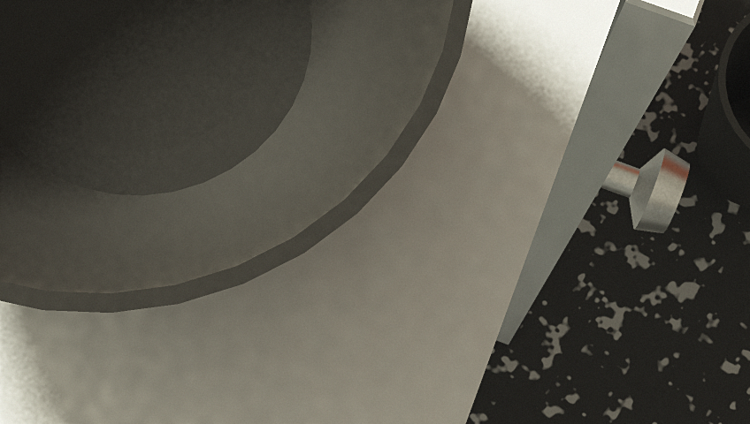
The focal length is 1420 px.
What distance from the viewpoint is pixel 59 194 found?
0.830ft

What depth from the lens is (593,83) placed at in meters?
0.314

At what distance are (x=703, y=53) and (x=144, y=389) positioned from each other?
0.474 m

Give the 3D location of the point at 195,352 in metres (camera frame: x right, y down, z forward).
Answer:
(-0.032, 0.025, 0.252)

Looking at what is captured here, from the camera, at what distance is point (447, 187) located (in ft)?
0.854

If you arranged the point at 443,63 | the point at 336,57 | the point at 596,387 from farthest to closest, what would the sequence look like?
the point at 596,387 > the point at 336,57 > the point at 443,63

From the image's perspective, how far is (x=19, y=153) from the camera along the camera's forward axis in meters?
0.257

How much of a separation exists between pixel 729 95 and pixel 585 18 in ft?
1.303

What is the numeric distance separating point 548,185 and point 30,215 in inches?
3.65

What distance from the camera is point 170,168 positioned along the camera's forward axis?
10.11 inches

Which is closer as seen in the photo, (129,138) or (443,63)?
(443,63)

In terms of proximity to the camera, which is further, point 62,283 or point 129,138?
point 129,138

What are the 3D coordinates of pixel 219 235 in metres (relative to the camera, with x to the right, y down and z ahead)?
(-0.026, 0.004, 0.242)

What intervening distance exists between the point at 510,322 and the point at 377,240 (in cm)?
33.4

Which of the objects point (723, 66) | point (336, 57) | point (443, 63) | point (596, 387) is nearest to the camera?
point (443, 63)

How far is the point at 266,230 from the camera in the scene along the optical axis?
237 millimetres

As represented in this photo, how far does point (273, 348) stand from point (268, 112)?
0.141ft

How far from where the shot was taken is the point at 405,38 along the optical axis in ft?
0.805

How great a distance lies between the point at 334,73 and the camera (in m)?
0.257

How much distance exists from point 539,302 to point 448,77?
0.423 meters

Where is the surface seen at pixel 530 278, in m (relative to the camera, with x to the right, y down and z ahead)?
(0.055, 0.024, 0.502)

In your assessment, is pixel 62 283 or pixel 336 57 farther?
pixel 336 57

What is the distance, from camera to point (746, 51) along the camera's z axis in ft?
1.990
